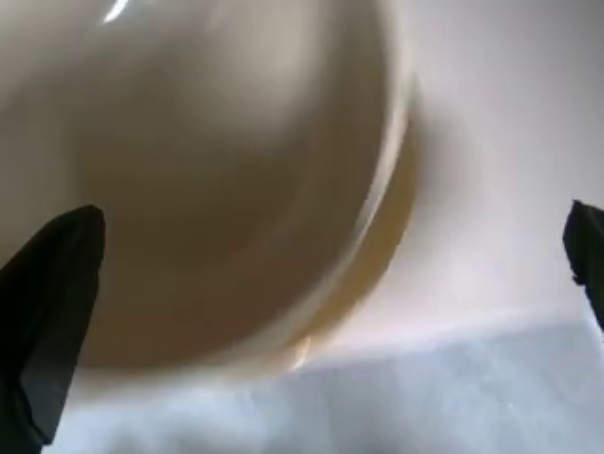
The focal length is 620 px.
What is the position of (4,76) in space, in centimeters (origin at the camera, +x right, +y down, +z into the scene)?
(-9.5, -4.8, 19.7)

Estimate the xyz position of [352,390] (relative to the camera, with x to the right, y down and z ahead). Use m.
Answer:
(0.050, 0.163, 0.620)

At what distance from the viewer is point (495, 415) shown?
592 millimetres

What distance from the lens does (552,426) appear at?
583 mm

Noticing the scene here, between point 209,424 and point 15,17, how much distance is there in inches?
21.14

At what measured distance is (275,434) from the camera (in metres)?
0.638

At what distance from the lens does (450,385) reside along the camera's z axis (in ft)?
1.970

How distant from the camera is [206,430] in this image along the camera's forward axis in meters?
0.654

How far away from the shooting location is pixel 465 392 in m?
0.598

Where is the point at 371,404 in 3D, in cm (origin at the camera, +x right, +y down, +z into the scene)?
(6.8, 17.5, 61.6)

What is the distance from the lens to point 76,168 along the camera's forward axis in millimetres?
201

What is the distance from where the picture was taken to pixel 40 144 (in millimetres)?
201

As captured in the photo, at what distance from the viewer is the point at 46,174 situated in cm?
20.1
